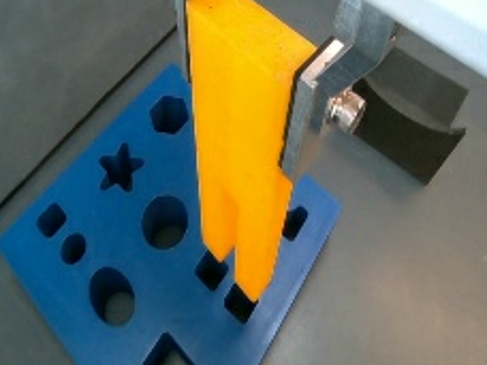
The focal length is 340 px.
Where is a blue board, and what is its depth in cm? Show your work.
Position in the image: (116, 237)
Endpoints: (71, 165), (265, 351)
Size in pixels = √((265 − 71)² + (351 − 165)²) = 269 px
True size ≈ 22.7 cm
Depth = focal length × true size ÷ size in pixels = 340 × 22.7 ÷ 269 = 28.7 cm
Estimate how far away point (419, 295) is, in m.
0.33
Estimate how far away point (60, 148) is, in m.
0.40
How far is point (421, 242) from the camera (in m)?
0.36
